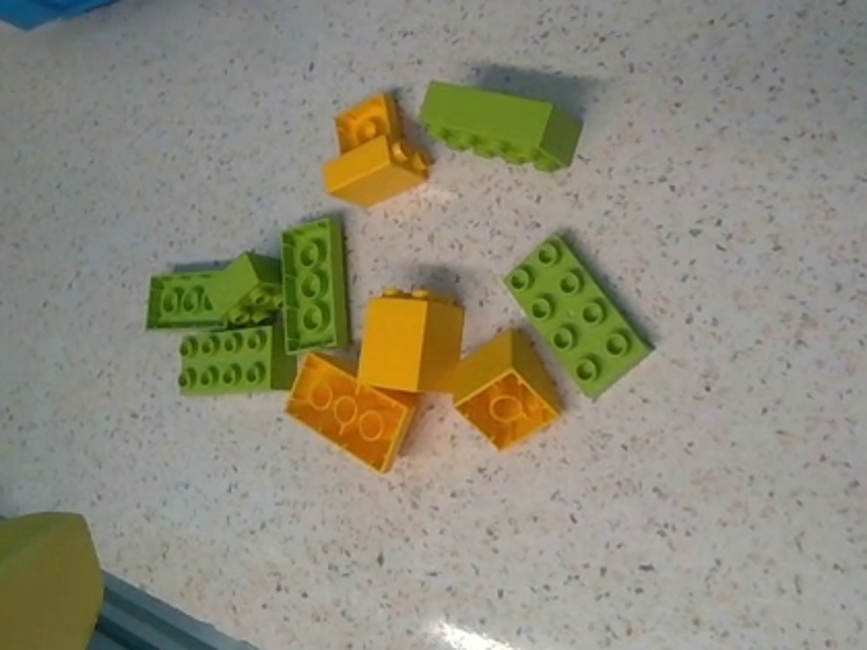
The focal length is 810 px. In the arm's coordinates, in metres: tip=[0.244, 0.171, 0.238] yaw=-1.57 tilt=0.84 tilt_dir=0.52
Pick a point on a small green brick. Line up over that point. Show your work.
Small green brick: at (316, 310)
Where the gripper would land: (801, 480)
Error right in the image ~ -0.213 m
Error up in the image ~ 0.078 m
Image right, in the arm's axes = (cos(yaw), sin(yaw)) = (cos(-1.57), sin(-1.57)) = (0.001, -1.000)
Image up, in the arm's axes = (-sin(yaw), cos(yaw)) = (1.000, 0.001)
Move = error right * image right + error up * image up = -0.213 * (0.001, -1.000) + 0.078 * (1.000, 0.001) = (0.078, 0.213) m
New position = tip + move = (0.244, 0.171) + (0.078, 0.213) = (0.322, 0.384) m
Length of the move = sqrt(0.078**2 + 0.213**2) = 0.227 m
Lined up already (within 0.02 m)? 0.227 >= 0.02, so no
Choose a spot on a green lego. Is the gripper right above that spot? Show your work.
Green lego: at (595, 345)
Where the gripper would land: (801, 480)
Error right in the image ~ -0.072 m
Error up in the image ~ 0.052 m
Image right, in the arm's axes = (cos(yaw), sin(yaw)) = (cos(-1.57), sin(-1.57)) = (0.001, -1.000)
Image up, in the arm's axes = (-sin(yaw), cos(yaw)) = (1.000, 0.001)
Move = error right * image right + error up * image up = -0.072 * (0.001, -1.000) + 0.052 * (1.000, 0.001) = (0.052, 0.072) m
New position = tip + move = (0.244, 0.171) + (0.052, 0.072) = (0.296, 0.243) m
Length of the move = sqrt(0.052**2 + 0.072**2) = 0.089 m
Lined up (within 0.02 m)? 0.089 >= 0.02, so no
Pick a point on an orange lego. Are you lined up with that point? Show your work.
Orange lego: at (504, 388)
Where the gripper would land: (801, 480)
Error right in the image ~ -0.107 m
Error up in the image ~ 0.036 m
Image right, in the arm's axes = (cos(yaw), sin(yaw)) = (cos(-1.57), sin(-1.57)) = (0.001, -1.000)
Image up, in the arm's axes = (-sin(yaw), cos(yaw)) = (1.000, 0.001)
Move = error right * image right + error up * image up = -0.107 * (0.001, -1.000) + 0.036 * (1.000, 0.001) = (0.036, 0.107) m
New position = tip + move = (0.244, 0.171) + (0.036, 0.107) = (0.280, 0.278) m
Length of the move = sqrt(0.036**2 + 0.107**2) = 0.113 m
Lined up (within 0.02 m)? 0.113 >= 0.02, so no
